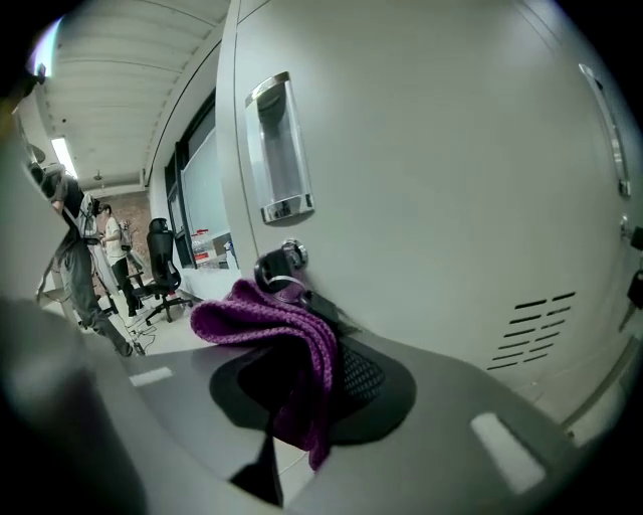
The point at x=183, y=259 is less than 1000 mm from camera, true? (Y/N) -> N
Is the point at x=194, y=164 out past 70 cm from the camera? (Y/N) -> Y
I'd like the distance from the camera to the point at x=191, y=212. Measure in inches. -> About 74.8 in from the camera.
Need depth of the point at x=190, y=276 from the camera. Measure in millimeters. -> Its depth is about 1776 mm.
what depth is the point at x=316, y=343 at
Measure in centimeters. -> The camera is 8.2 cm from the point at x=316, y=343.
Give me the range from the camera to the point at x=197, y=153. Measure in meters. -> 1.502 m from the camera.
